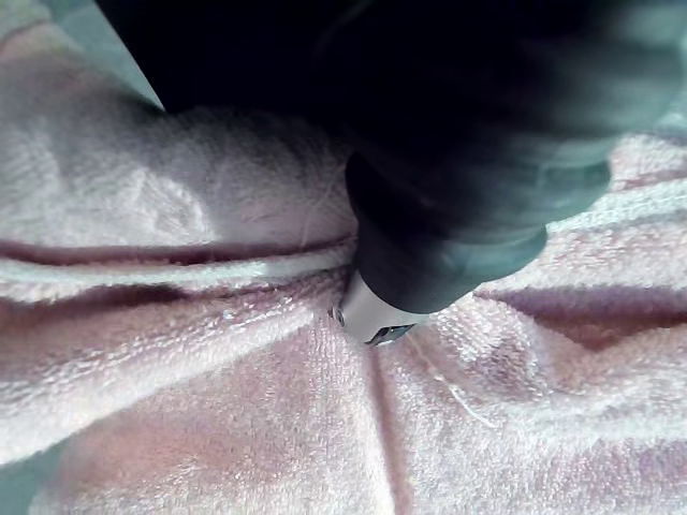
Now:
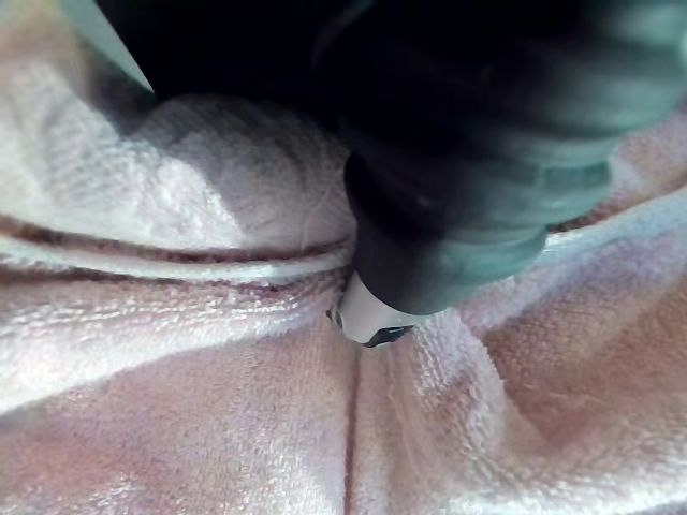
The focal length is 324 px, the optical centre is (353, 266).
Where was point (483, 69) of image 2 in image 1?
on the gripper
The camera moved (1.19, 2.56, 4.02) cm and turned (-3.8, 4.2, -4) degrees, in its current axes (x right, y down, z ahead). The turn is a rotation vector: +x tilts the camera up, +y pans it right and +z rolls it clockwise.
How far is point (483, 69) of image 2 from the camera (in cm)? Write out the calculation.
Same point in image 1: it moves with the camera, so can't triangulate
Depth by eye ~ 5.1 cm
